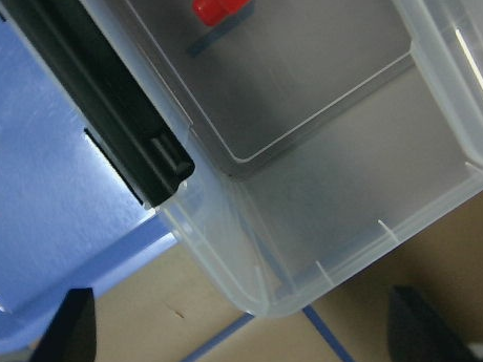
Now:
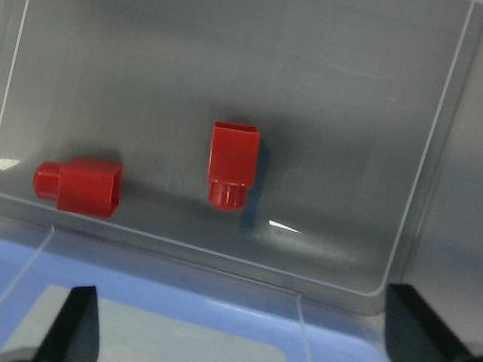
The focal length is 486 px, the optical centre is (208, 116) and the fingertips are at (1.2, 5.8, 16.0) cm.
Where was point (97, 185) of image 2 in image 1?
out of view
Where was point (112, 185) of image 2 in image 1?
out of view
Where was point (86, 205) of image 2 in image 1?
out of view
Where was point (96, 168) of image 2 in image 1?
out of view
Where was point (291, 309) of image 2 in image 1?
[181, 129]
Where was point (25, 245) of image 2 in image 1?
out of view
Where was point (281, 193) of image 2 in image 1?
[237, 45]
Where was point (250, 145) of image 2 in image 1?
out of view
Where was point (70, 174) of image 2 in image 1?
out of view
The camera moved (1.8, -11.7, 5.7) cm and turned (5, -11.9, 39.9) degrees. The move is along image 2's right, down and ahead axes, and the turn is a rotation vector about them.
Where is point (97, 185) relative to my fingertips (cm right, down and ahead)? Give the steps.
In image 1: out of view, so can't triangulate
Estimated depth ≈ 32.7 cm
Right of the camera = (x − centre x) × depth / focal length = (97 − 208) × 32.7 / 486 = -7.5 cm
Down from the camera = (y − centre y) × depth / focal length = (185 − 116) × 32.7 / 486 = 4.6 cm
From the fingertips = (right, down, depth) − fingertips = (-7.5, 4.6, 32.7) − (1.2, 5.8, 16.0) = (-8.7, -1.2, 16.7) cm
Between the fingers? no
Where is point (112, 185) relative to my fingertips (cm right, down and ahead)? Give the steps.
In image 1: out of view, so can't triangulate
Estimated depth ≈ 32.7 cm
Right of the camera = (x − centre x) × depth / focal length = (112 − 208) × 32.7 / 486 = -6.5 cm
Down from the camera = (y − centre y) × depth / focal length = (185 − 116) × 32.7 / 486 = 4.6 cm
From the fingertips = (right, down, depth) − fingertips = (-6.5, 4.6, 32.7) − (1.2, 5.8, 16.0) = (-7.7, -1.2, 16.7) cm
Between the fingers? no
